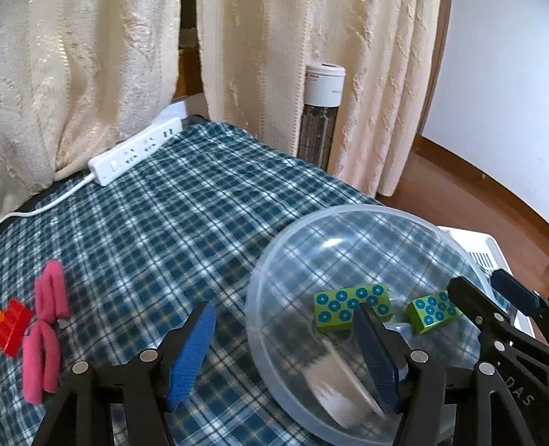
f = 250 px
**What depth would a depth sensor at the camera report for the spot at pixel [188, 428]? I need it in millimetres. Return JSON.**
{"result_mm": 125}

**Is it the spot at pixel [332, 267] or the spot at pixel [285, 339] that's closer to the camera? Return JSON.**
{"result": "spot at pixel [285, 339]"}

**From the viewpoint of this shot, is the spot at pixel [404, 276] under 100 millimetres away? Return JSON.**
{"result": false}

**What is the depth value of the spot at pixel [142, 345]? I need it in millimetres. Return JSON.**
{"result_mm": 169}

